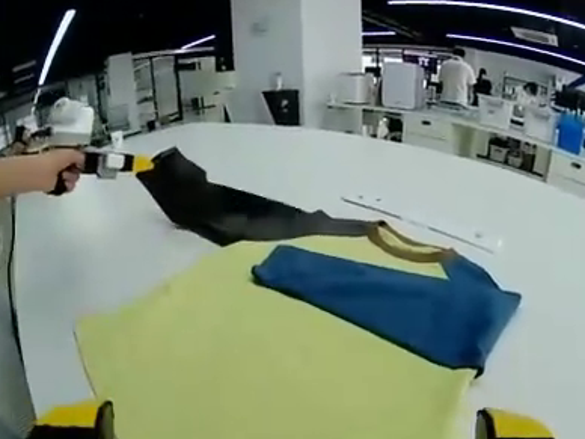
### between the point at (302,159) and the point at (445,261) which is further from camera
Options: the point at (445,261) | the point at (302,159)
the point at (302,159)

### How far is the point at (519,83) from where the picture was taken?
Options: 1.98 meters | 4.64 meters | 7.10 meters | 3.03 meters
4.64 meters

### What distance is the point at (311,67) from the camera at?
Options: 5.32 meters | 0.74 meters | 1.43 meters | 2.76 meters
2.76 meters

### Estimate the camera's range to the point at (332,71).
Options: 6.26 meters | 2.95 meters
2.95 meters

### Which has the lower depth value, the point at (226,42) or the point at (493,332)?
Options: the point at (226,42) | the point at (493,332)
the point at (493,332)

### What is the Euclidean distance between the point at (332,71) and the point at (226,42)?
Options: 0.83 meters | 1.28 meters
1.28 meters

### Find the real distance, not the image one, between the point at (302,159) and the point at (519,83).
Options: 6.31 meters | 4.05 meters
6.31 meters

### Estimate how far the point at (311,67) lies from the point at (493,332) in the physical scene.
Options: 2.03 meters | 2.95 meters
2.95 meters

